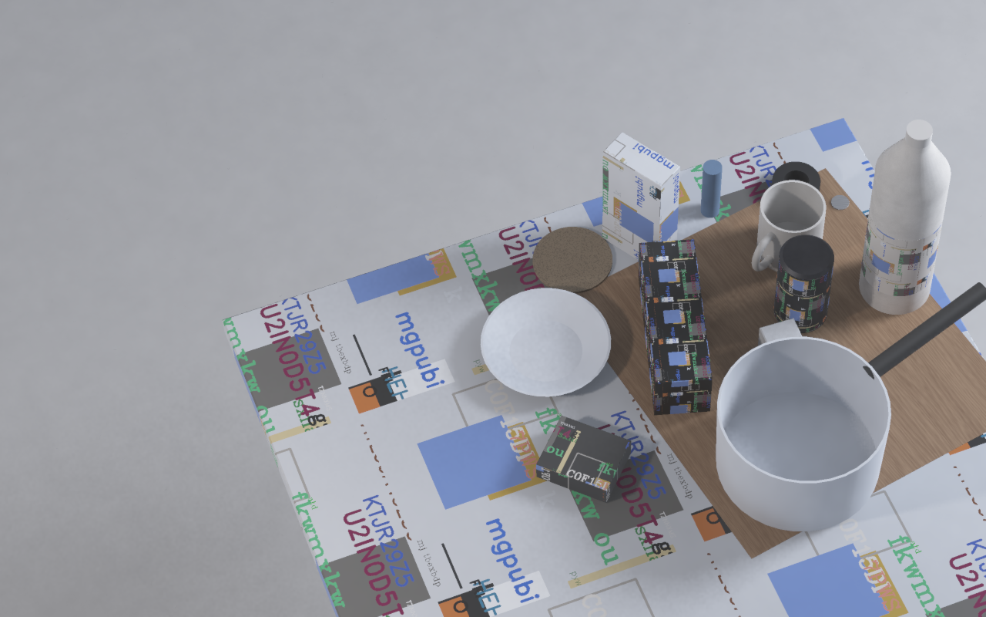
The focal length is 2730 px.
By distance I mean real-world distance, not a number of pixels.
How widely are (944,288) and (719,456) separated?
1154 mm

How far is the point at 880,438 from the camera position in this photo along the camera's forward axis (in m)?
3.209

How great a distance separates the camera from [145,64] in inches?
178.93

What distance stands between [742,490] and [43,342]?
1.464 meters

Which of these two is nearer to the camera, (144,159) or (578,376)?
(578,376)

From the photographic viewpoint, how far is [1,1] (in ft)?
15.200

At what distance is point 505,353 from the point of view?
333.1 centimetres

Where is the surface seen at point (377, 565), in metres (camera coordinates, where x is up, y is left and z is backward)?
(-0.299, 0.135, -3.177)

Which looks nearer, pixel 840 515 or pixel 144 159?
pixel 840 515

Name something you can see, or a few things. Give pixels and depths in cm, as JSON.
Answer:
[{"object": "can", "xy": [803, 281], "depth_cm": 324.9}, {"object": "box", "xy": [638, 195], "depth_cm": 330.2}]

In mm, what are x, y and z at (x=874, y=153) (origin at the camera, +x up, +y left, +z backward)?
(250, -615, -4395)

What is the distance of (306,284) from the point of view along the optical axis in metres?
4.282

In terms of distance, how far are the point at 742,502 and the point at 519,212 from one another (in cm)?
124.8

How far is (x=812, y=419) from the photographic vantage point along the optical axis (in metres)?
3.267

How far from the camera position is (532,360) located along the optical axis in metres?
3.327

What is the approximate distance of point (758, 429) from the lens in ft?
10.700

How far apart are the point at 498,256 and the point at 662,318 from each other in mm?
259

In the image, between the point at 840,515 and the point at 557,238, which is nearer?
the point at 840,515
